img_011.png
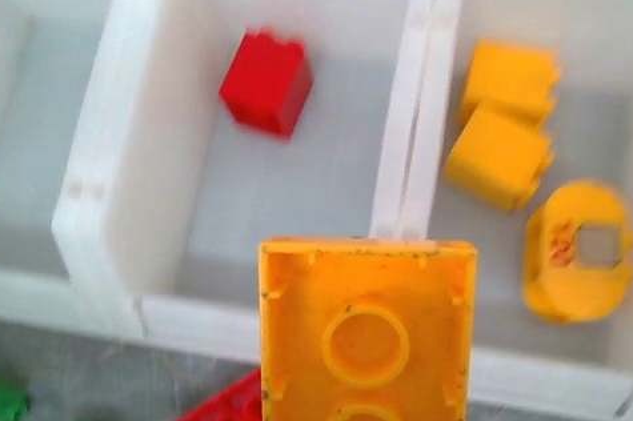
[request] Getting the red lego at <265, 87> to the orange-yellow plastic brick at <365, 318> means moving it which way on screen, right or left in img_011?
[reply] right
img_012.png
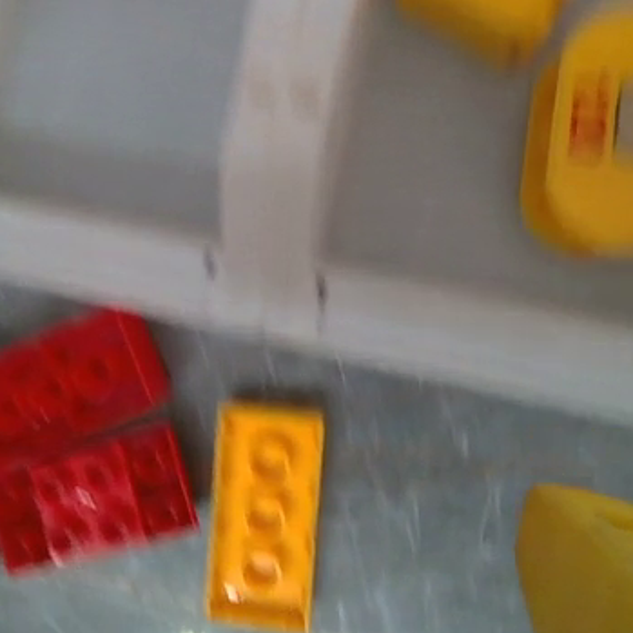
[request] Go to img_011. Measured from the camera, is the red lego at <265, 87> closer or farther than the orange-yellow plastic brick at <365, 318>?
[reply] farther
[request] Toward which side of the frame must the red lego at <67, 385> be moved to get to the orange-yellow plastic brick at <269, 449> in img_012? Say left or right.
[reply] right
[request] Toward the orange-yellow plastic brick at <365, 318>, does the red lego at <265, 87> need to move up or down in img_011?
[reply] down
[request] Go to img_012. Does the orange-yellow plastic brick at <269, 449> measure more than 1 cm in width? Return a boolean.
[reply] true
